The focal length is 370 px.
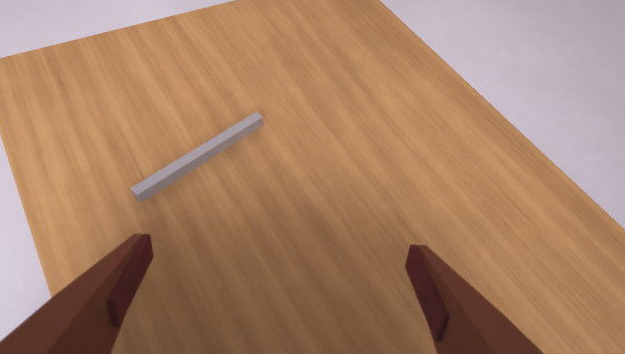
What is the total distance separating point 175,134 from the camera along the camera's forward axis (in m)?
0.158

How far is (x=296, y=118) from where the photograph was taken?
0.178m

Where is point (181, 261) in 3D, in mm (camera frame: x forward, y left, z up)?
(132, 49, -31)

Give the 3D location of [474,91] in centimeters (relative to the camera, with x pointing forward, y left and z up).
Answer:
(21.6, -9.1, 4.9)

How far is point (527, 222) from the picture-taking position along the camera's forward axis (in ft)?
0.584

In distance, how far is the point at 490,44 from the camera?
0.806ft

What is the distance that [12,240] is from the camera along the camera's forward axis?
12.3cm

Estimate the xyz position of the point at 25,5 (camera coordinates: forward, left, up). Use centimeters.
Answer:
(17.6, 15.3, 9.1)

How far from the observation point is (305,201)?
157 millimetres

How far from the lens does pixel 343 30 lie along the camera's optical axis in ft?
0.718

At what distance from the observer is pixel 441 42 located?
0.774ft

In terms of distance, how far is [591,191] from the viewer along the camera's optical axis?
19.9 centimetres
